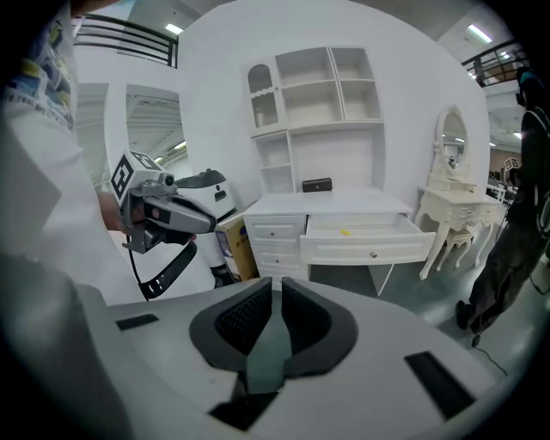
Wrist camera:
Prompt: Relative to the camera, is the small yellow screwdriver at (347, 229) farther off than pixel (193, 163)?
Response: Nope

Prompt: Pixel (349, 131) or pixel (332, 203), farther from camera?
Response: pixel (349, 131)

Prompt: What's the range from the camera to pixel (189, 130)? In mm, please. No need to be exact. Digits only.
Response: 1308

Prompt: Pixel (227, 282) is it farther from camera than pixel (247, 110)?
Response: Yep

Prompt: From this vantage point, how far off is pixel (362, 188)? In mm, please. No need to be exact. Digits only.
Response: 939

